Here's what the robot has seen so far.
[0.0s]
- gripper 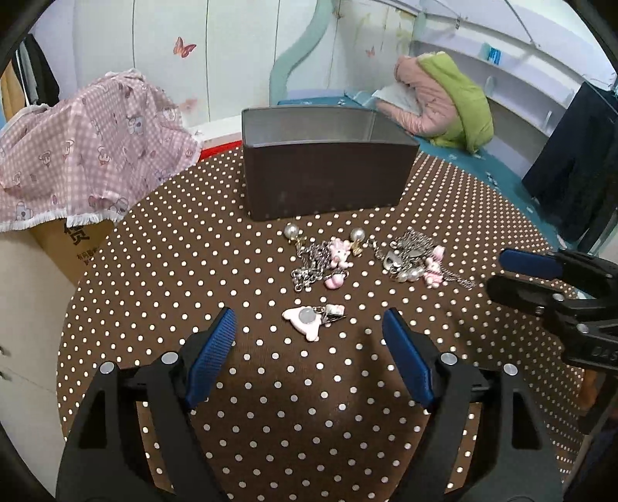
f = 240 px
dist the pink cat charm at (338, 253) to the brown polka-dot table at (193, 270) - 10.5 cm
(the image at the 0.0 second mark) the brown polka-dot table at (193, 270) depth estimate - 15.6 cm
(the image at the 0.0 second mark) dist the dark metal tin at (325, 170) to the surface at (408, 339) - 13.1 cm
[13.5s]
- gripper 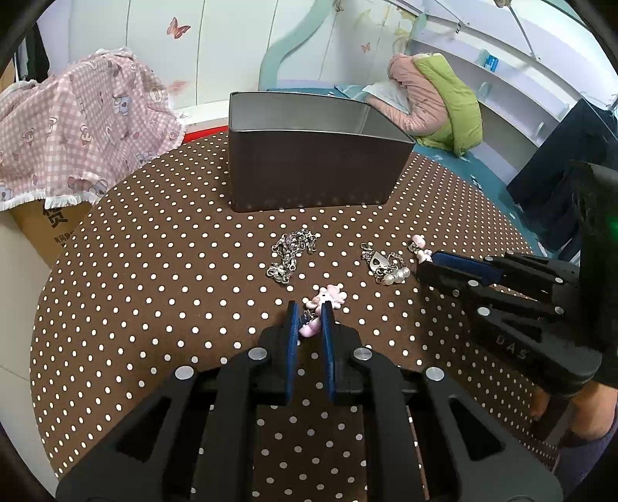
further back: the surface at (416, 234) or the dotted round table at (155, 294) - the surface at (416, 234)
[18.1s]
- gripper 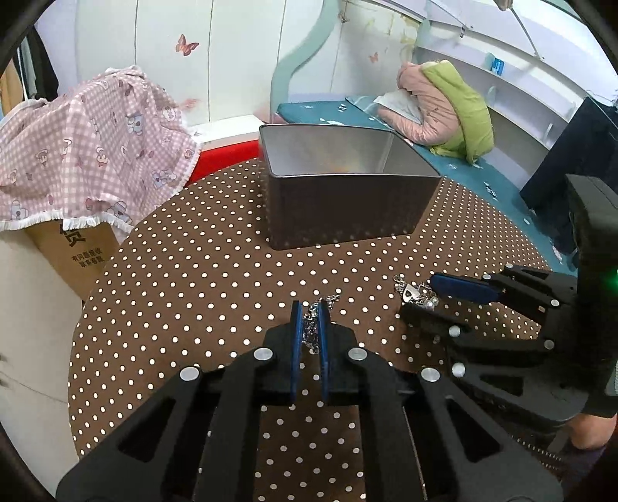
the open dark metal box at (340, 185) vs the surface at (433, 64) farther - the surface at (433, 64)
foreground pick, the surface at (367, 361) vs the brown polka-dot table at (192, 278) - the surface at (367, 361)
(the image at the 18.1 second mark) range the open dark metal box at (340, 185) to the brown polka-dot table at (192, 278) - 12.6 cm
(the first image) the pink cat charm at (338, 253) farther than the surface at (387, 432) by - 7.0 cm
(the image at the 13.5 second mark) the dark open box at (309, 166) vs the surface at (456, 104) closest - the dark open box at (309, 166)
